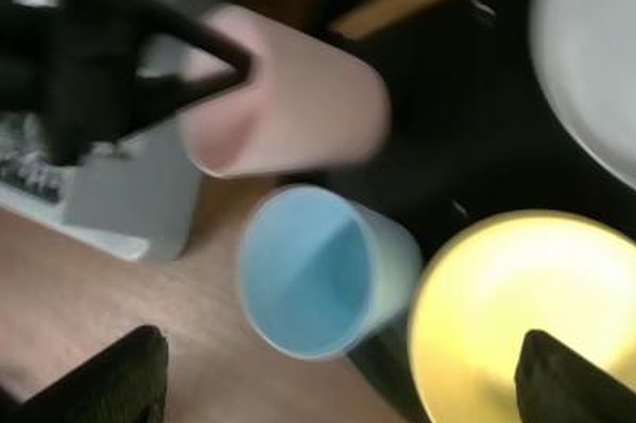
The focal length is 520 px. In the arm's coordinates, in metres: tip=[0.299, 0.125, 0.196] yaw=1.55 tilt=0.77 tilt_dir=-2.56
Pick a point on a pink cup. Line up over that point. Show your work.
Pink cup: at (301, 119)
Spot straight below the gripper: (524, 295)
Error right in the image ≈ -0.087 m
Error up in the image ≈ 0.084 m
Image right, in the arm's axes = (cos(yaw), sin(yaw)) = (cos(1.55), sin(1.55)) = (0.021, 1.000)
Image up, in the arm's axes = (-sin(yaw), cos(yaw)) = (-1.000, 0.021)
Move = error right × image right + error up × image up = -0.087 × (0.021, 1.000) + 0.084 × (-1.000, 0.021) = (-0.086, -0.085) m
New position = tip + move = (0.299, 0.125) + (-0.086, -0.085) = (0.213, 0.040) m
Distance to move = √((-0.086)² + (-0.085)²) = 0.121 m
Already lined up (within 0.02 m)? 0.121 ≥ 0.02, so no
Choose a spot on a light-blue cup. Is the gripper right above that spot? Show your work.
Light-blue cup: at (330, 258)
Spot straight below the gripper: (524, 295)
Error right in the image ≈ -0.101 m
Error up in the image ≈ 0.018 m
Image right, in the arm's axes = (cos(yaw), sin(yaw)) = (cos(1.55), sin(1.55)) = (0.021, 1.000)
Image up, in the arm's axes = (-sin(yaw), cos(yaw)) = (-1.000, 0.021)
Move = error right × image right + error up × image up = -0.101 × (0.021, 1.000) + 0.018 × (-1.000, 0.021) = (-0.020, -0.101) m
New position = tip + move = (0.299, 0.125) + (-0.020, -0.101) = (0.279, 0.024) m
Distance to move = √((-0.020)² + (-0.101)²) = 0.103 m
Lined up (within 0.02 m)? 0.103 ≥ 0.02, so no
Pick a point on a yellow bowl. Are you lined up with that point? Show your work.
Yellow bowl: at (540, 269)
Spot straight below the gripper: (524, 295)
Error right in the image ≈ 0.009 m
Error up in the image ≈ 0.012 m
Image right, in the arm's axes = (cos(yaw), sin(yaw)) = (cos(1.55), sin(1.55)) = (0.021, 1.000)
Image up, in the arm's axes = (-sin(yaw), cos(yaw)) = (-1.000, 0.021)
Move = error right × image right + error up × image up = 0.009 × (0.021, 1.000) + 0.012 × (-1.000, 0.021) = (-0.012, 0.009) m
New position = tip + move = (0.299, 0.125) + (-0.012, 0.009) = (0.287, 0.134) m
Distance to move = √((-0.012)² + 0.009²) = 0.015 m
Lined up (within 0.02 m)? 0.015 < 0.02, so yes
